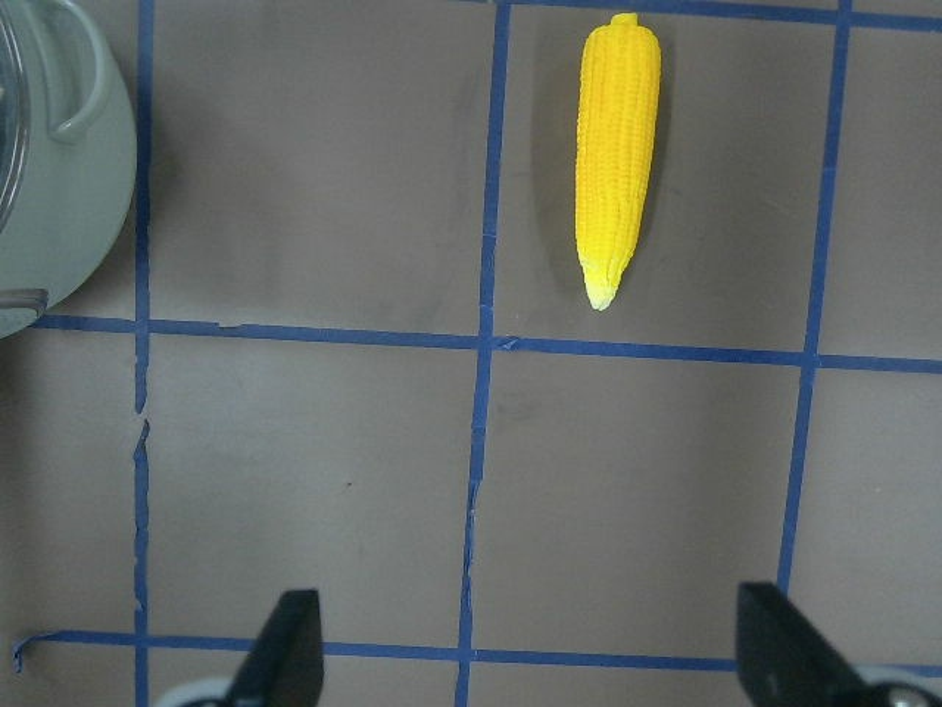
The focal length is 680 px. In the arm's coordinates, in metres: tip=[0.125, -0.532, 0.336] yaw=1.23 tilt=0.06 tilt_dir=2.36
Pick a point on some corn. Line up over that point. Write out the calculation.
Corn: pixel (615, 155)
Going straight down, the gripper lands at: (483, 411)
Offset right in the image ≈ 0.085 m
Offset up in the image ≈ 0.169 m
Image right, in the arm's axes = (cos(yaw), sin(yaw)) = (cos(1.23), sin(1.23)) = (0.334, 0.942)
Image up, in the arm's axes = (-sin(yaw), cos(yaw)) = (-0.942, 0.334)
Move = offset right · image right + offset up · image up = 0.085 · (0.334, 0.942) + 0.169 · (-0.942, 0.334) = (-0.131, 0.137) m
New position = tip + move = (0.125, -0.532) + (-0.131, 0.137) = (-0.006, -0.395) m
Distance to move = √((-0.131)² + 0.137²) = 0.190 m
Already lined up (within 0.02 m)? 0.190 ≥ 0.02, so no
